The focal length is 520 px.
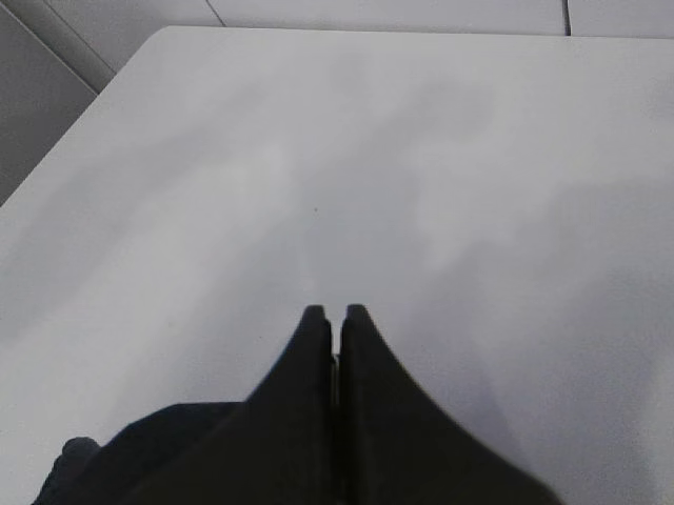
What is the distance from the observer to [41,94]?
103.3cm

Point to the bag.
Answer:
(147, 451)

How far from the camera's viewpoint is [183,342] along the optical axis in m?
0.375

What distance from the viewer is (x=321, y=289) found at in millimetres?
347

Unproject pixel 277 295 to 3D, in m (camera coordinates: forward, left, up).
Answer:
(0.361, 0.043, -0.043)

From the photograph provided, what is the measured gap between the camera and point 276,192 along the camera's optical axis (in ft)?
1.379

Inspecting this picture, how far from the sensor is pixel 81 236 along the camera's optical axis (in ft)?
1.657

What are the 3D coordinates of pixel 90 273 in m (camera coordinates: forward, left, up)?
(0.467, 0.224, -0.035)

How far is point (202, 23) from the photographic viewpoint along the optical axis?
0.649 metres

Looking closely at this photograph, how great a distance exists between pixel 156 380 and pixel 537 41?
0.369m

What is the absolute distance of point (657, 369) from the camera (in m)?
0.240

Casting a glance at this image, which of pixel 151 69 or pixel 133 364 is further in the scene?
pixel 151 69

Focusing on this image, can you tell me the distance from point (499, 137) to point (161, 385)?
0.289m

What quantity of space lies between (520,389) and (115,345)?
0.985 ft

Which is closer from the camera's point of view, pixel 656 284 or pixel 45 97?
pixel 656 284

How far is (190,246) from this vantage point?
42.9 cm

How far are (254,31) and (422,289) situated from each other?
401mm

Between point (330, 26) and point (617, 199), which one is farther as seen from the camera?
point (330, 26)
